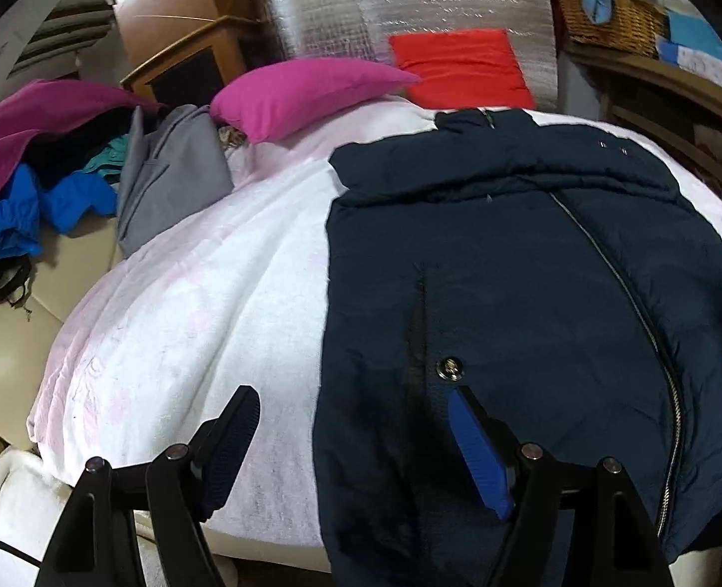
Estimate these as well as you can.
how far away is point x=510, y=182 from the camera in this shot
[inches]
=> 10.8 inches
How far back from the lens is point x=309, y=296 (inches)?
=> 9.8 inches
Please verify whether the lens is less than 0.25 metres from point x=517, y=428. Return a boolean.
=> True
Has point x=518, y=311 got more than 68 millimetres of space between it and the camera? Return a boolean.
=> True
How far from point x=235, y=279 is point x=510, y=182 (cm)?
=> 29.6 centimetres
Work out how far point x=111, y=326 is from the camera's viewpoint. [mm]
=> 306 millimetres
